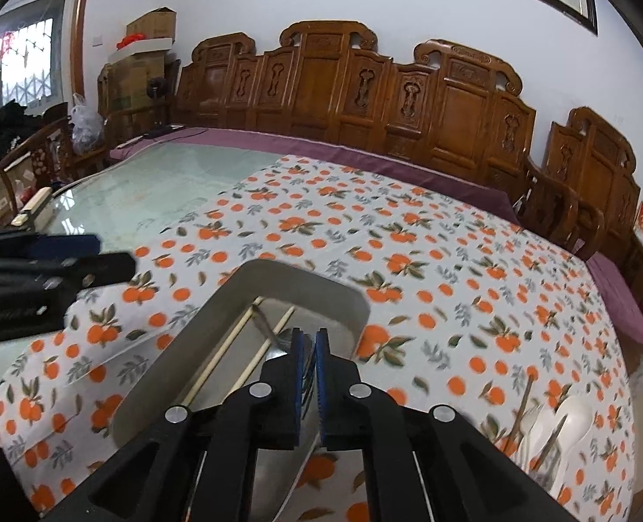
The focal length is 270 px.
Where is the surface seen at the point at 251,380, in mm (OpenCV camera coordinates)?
(-58, 100, 204)

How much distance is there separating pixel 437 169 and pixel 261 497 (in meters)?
1.238

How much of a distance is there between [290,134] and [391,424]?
1.414 meters

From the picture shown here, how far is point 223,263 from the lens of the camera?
0.318 meters

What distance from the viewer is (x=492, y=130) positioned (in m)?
0.914

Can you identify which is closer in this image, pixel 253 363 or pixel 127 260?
pixel 127 260

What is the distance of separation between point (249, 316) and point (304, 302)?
0.184ft

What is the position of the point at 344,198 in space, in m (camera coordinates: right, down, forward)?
(0.043, -0.115, 0.484)

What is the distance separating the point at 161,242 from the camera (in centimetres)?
33.9

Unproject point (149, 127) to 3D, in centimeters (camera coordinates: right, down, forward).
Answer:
(-111.6, -90.2, 135.1)

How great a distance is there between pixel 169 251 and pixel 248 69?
4.670 ft

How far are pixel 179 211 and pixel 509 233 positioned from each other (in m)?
0.657

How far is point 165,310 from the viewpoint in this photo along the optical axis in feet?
0.824

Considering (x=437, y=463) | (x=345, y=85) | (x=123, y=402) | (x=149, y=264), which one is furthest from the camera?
(x=345, y=85)

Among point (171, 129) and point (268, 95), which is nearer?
point (268, 95)

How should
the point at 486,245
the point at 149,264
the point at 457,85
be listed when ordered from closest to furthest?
the point at 149,264 < the point at 486,245 < the point at 457,85

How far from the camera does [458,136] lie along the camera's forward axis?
99.0 centimetres

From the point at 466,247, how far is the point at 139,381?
0.467 meters

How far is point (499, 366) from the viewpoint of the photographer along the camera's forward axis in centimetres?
23.2

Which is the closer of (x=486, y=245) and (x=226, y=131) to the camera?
(x=486, y=245)

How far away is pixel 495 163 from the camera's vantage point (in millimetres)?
958

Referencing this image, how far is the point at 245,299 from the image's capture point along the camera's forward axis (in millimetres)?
260

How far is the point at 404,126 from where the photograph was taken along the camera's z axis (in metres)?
1.068
